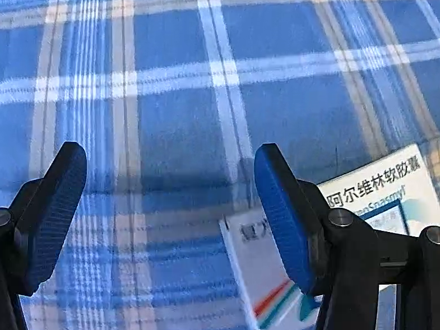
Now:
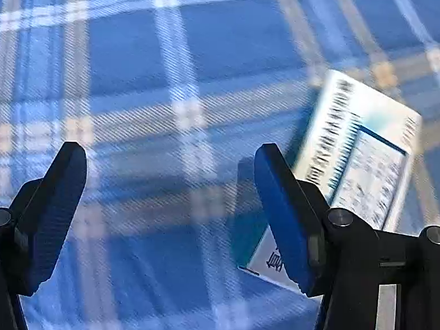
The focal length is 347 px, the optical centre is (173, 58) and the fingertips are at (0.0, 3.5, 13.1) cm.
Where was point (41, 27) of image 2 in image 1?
[83, 100]
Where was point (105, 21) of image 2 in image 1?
[158, 100]
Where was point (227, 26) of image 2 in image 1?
[290, 110]
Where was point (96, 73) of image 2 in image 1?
[148, 164]
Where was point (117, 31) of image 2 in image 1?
[173, 114]
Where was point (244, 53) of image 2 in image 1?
[308, 143]
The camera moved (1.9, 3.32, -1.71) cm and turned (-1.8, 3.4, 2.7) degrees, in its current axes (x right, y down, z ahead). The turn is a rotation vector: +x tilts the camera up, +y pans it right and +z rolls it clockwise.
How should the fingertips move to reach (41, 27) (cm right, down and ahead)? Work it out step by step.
In image 1: (83, 100)
Lens distortion: small
Without the rotation = (83, 100) rotated by (1.8, -3.4, -2.7) degrees = (63, 94)
Disparity in y = 94 - 27 = 67 px
Pixels from centre = 94 - 58 = 36 px
Depth = (focal length * move down - pixels from centre * move ahead) / disparity = (347 * 3.32 - 36 * (-1.71)) / 67 = (1152.04 - (-61.56)) / 67 = 1213.6 / 67 = 18.1 cm
Right of the camera ≈ -7.3 cm
Down from the camera ≈ -1.7 cm
Offset = (right, down, depth) - fingertips = (-7.3, -1.7, 18.1) - (0.0, 3.5, 13.1) = (-7.3, -5.2, 5.0) cm
Between the fingers? no
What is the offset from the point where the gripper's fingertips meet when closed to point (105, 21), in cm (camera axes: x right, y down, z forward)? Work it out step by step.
In image 1: (158, 100)
Lens distortion: small
Without the rotation = (158, 100) rotated by (1.8, -3.4, -2.7) degrees = (139, 90)
Disparity in y = 90 - 21 = 69 px
Pixels from centre = 90 - 58 = 32 px
Depth = (focal length * move down - pixels from centre * move ahead) / disparity = (347 * 3.32 - 32 * (-1.71)) / 69 = (1152.04 - (-54.72)) / 69 = 1206.76 / 69 = 17.5 cm
Right of the camera = (x - centre x) * depth / focal length = (105 - 173) * 17.5 / 347 = -3.4 cm
Down from the camera = (y - centre y) * depth / focal length = (21 - 58) * 17.5 / 347 = -1.9 cm
Offset = (right, down, depth) - fingertips = (-3.4, -1.9, 17.5) - (0.0, 3.5, 13.1) = (-3.4, -5.4, 4.4) cm
Between the fingers? no
